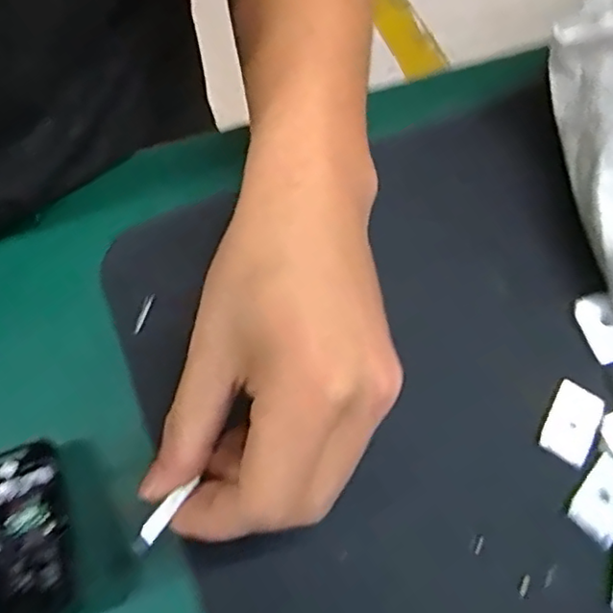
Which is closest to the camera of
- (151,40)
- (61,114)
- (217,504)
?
(217,504)

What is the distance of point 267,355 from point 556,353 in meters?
0.168

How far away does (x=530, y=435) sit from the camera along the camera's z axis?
0.284m

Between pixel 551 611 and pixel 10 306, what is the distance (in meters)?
0.274

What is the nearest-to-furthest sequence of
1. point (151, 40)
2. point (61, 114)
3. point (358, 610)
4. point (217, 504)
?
point (217, 504) < point (358, 610) < point (61, 114) < point (151, 40)

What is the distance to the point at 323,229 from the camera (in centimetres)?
21.3

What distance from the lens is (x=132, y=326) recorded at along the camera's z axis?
0.965 ft

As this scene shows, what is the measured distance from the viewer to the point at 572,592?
26.4cm

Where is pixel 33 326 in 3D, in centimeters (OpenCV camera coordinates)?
(-13.5, 1.0, 29.7)

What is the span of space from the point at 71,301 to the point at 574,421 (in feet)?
0.785

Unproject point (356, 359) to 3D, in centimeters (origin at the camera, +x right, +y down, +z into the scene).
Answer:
(1.5, 1.6, 19.2)

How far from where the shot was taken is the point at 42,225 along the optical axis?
12.37 inches

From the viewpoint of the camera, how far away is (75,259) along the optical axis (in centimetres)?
30.7

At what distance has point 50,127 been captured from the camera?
28.7 centimetres

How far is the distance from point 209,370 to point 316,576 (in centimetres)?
10.5

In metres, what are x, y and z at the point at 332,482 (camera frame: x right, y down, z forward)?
(0.008, 0.055, 0.203)

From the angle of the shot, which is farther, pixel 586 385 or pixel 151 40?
pixel 151 40

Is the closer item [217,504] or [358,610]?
[217,504]

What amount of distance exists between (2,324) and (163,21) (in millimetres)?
183

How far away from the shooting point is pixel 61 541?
25.5cm

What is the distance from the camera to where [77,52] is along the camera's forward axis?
0.868 ft

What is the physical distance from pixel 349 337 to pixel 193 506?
76mm

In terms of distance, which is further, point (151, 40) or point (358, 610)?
point (151, 40)
